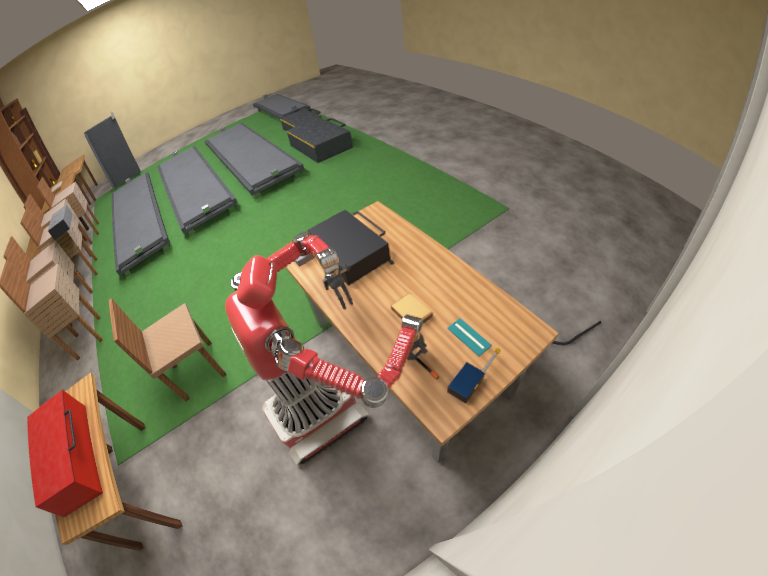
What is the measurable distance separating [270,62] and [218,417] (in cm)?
731.6

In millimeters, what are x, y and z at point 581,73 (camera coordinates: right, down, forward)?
(3620, -3931, 5191)

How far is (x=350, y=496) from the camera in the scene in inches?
75.39

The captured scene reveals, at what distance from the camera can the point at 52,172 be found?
4.63 m

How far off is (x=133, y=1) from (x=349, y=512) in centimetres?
812.7

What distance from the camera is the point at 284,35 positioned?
6354 millimetres

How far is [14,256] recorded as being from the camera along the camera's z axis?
233.2 centimetres

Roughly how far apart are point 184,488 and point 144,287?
224.4 centimetres

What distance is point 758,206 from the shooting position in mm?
237

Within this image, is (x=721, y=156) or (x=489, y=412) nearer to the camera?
(x=489, y=412)

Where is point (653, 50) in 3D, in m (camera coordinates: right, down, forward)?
(4.305, -3.794, 3.803)

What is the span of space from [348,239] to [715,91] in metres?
6.03

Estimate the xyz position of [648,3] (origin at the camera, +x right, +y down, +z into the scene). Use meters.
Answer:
(4.103, -4.413, 3.331)

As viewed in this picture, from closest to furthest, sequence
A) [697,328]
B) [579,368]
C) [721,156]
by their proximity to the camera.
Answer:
1. [697,328]
2. [579,368]
3. [721,156]

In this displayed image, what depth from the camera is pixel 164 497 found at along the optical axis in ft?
6.27

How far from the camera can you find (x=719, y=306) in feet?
0.75

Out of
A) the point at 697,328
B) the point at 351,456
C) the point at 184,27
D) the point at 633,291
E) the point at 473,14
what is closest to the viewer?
the point at 697,328

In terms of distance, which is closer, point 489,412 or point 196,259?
point 489,412

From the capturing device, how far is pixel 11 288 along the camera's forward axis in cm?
200.7

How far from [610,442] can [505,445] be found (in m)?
1.95

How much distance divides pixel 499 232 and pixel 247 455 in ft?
9.20

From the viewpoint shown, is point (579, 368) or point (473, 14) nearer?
point (579, 368)

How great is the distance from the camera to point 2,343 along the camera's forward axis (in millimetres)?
2200
